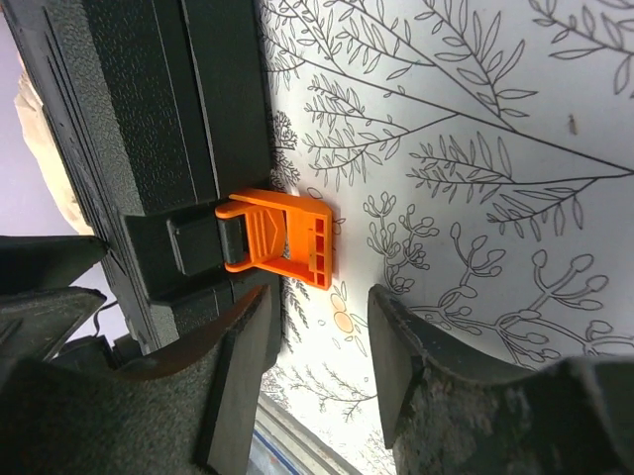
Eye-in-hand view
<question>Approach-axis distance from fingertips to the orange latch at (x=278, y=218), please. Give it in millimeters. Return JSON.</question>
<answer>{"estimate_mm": 35}</answer>
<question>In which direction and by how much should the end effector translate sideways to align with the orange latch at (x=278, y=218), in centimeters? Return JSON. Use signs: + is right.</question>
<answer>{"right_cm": -1.8}</answer>
